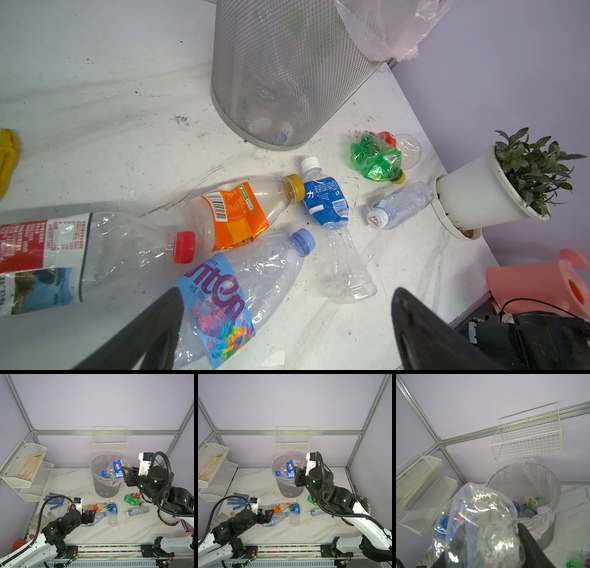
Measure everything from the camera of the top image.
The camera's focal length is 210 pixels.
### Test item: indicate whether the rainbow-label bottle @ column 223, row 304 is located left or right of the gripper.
Left, judging by the image.

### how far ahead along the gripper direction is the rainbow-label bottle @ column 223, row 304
Close to 2.5 inches.

